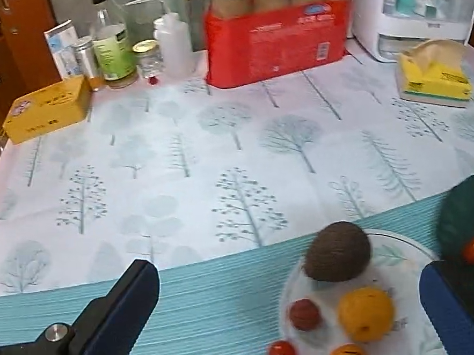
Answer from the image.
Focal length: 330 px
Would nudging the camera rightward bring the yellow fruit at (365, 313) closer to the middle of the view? Yes
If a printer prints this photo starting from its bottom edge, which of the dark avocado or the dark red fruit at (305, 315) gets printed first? The dark red fruit
